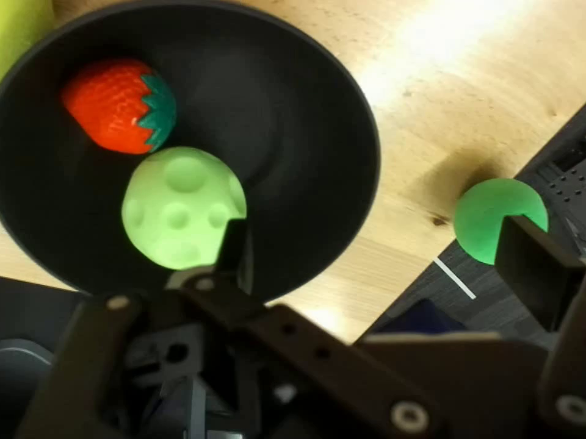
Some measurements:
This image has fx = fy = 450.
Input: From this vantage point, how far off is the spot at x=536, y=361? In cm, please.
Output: Approximately 9 centimetres.
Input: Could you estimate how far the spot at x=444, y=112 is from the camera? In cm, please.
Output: Its depth is about 27 centimetres.
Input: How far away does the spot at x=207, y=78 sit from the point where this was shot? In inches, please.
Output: The depth is 9 inches.
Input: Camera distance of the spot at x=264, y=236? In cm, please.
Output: It's 27 centimetres away.
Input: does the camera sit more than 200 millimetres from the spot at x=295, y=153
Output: yes
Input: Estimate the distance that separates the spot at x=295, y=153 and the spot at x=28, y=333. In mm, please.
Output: About 734 millimetres, straight-line.
